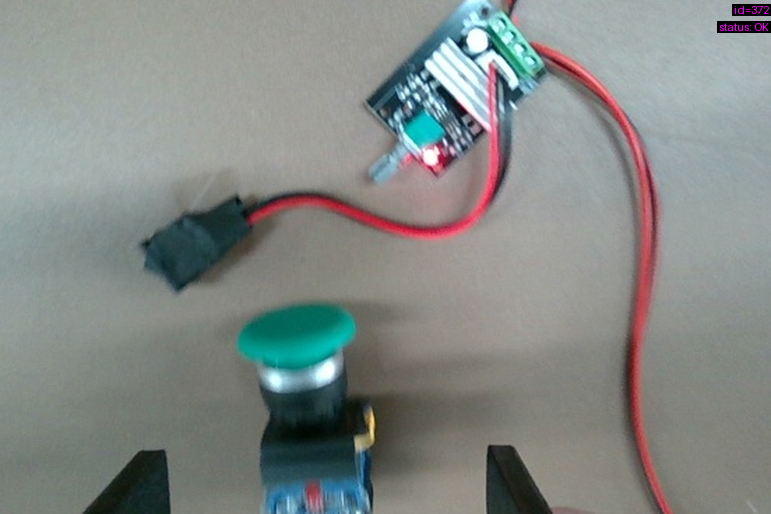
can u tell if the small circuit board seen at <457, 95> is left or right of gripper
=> right
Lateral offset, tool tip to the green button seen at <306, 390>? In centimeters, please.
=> 0.9 to the left
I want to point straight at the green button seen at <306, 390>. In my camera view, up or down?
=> up
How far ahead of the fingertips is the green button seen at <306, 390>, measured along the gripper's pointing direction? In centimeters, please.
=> 1.3
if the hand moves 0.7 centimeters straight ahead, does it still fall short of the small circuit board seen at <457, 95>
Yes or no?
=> yes
